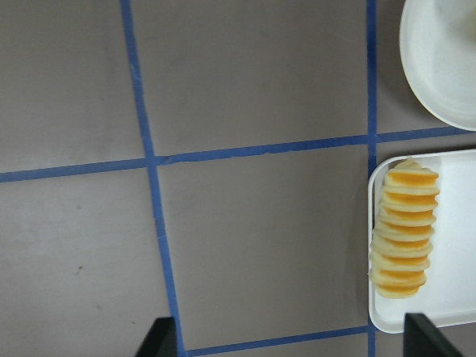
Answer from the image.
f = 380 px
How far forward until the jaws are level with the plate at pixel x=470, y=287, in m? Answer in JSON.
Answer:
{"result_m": 0.296}
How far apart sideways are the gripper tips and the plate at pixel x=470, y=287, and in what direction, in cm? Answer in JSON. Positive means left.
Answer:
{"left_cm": -24.9}
